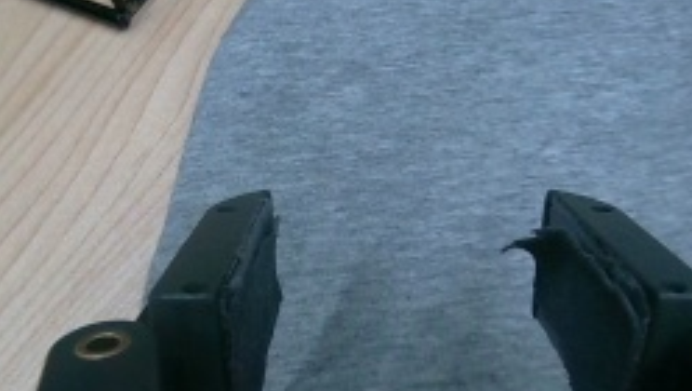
the spot at x=467, y=101 range from camera (millimeters) ... 152
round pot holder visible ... no
deeper of the spot at x=620, y=43 and the spot at x=213, y=235 ... spot at x=620, y=43
